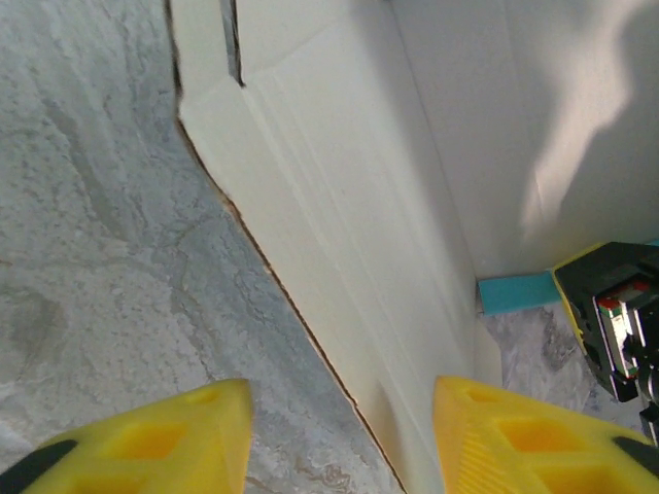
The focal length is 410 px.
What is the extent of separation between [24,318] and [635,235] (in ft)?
0.91

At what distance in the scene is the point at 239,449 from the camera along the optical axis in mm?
84

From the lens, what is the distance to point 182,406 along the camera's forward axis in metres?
0.07

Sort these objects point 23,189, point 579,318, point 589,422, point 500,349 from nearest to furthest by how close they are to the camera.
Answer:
point 589,422, point 23,189, point 579,318, point 500,349

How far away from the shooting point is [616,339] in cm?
17.1

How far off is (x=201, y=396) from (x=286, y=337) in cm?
11.1

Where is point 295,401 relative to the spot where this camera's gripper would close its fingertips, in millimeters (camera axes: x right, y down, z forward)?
(-21, 42, 109)

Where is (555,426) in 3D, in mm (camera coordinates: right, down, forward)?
(38, 31, 68)

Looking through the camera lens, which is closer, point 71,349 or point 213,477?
point 213,477

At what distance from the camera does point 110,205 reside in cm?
13.3

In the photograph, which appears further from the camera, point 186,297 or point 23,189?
point 186,297

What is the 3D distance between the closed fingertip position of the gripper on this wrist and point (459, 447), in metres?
0.03

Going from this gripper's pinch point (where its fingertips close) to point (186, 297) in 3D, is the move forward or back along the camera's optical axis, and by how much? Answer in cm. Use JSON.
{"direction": "forward", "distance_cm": 6.3}

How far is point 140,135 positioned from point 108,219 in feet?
0.10

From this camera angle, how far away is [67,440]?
0.210 feet

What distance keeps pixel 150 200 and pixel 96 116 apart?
0.03 m

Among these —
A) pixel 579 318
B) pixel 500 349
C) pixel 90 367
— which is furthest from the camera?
pixel 500 349

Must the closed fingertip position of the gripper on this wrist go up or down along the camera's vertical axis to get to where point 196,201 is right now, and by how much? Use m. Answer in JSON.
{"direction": "up", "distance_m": 0.052}

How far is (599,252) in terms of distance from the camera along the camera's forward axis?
21.3cm

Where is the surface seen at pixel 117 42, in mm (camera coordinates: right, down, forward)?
(-68, -65, 126)

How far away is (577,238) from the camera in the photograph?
0.768 ft

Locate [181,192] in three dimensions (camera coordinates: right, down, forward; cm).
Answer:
(-5.6, -2.0, 14.7)

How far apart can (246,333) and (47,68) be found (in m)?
0.12

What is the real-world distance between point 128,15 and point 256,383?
0.15m

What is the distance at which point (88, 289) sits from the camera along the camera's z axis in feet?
0.44

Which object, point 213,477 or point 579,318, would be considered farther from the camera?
point 579,318

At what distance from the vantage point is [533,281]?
0.25 m
